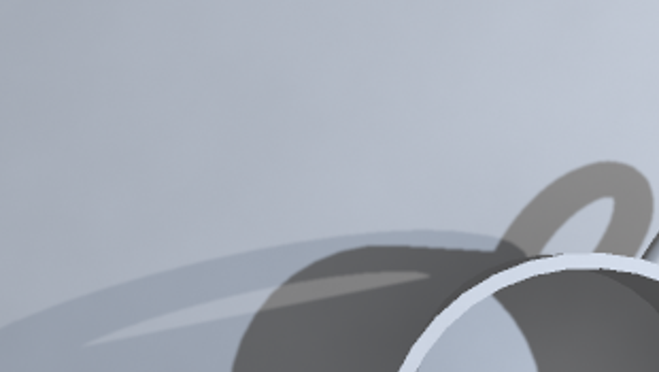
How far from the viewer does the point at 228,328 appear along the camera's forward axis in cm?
29.0

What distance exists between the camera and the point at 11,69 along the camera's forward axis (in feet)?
1.003

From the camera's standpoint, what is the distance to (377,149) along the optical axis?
11.35 inches

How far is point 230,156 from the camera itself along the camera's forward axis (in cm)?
29.4

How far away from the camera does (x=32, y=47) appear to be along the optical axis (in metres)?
0.305

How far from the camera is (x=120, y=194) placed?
0.298m

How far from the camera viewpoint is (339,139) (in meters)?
0.290

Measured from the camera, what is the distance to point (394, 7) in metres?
0.291
